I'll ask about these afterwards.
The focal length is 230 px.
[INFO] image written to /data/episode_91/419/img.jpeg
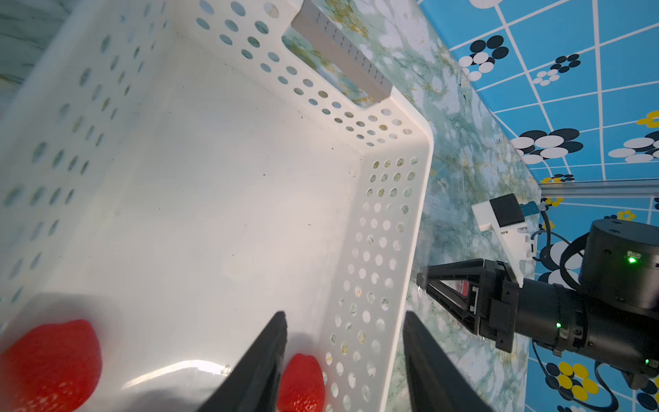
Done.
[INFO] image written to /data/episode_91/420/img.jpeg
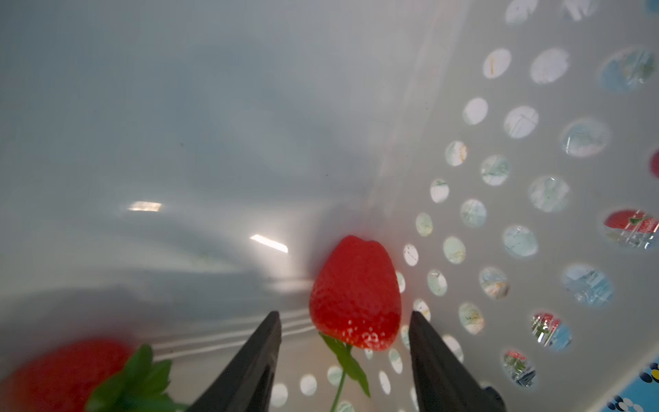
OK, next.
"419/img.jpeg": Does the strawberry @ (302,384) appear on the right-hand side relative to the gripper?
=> No
